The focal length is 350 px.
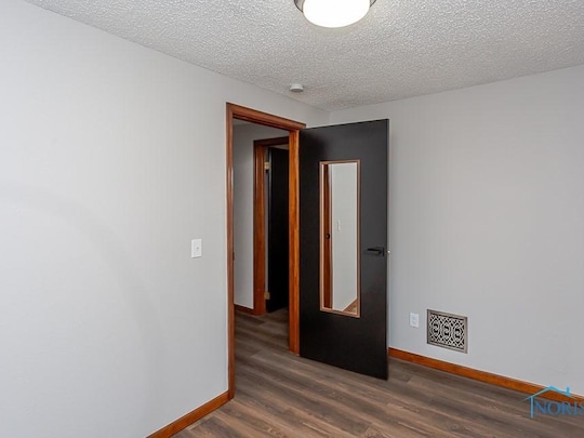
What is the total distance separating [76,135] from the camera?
1.72 metres

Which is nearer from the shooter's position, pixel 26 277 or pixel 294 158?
pixel 26 277

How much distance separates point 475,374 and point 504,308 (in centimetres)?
59

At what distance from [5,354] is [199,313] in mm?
1018

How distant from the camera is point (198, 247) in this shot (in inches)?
90.8

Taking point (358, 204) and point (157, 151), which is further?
point (358, 204)

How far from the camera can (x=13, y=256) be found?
1539mm

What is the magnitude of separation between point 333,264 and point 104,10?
236cm

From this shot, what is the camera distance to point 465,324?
9.10 feet

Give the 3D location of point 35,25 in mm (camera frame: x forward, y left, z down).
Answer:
(1579, 1147, -865)

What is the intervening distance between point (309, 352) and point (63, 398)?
1.93 m

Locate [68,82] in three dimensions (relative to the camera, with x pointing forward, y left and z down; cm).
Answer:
(169, 107, -65)

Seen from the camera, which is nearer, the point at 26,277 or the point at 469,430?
the point at 26,277

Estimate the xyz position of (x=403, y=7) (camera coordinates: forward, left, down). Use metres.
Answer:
(1.55, -0.50, -0.95)

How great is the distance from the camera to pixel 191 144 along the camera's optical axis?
226 cm

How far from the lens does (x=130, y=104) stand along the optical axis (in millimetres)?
1935

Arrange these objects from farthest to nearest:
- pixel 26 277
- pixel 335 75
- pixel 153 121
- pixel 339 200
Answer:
pixel 339 200 > pixel 335 75 > pixel 153 121 > pixel 26 277

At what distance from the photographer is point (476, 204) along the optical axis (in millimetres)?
2697

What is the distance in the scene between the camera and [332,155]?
2922mm

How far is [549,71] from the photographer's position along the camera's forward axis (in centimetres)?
235

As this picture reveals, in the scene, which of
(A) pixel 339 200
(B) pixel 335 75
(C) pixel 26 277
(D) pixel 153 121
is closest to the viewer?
(C) pixel 26 277

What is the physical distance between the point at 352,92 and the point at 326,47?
94 cm

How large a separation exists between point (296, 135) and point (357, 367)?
2.04m
